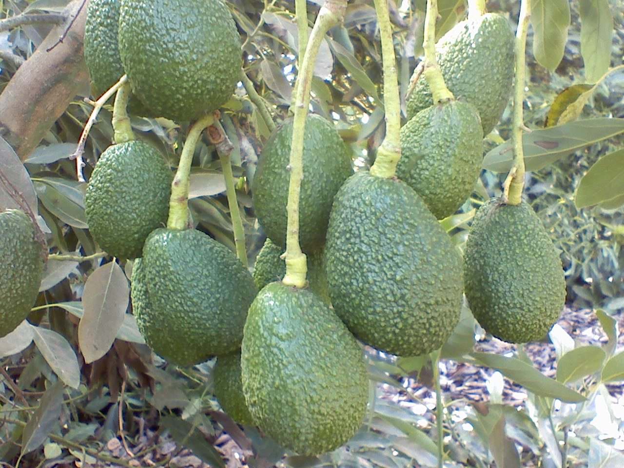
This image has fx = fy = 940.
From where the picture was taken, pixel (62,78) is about seven hundred nine millimetres away.
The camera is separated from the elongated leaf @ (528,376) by six hundred seventy millimetres.
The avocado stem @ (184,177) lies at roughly five hundred seventy-three millimetres from the camera.
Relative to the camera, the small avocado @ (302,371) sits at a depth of four hundred eighty-six millimetres.
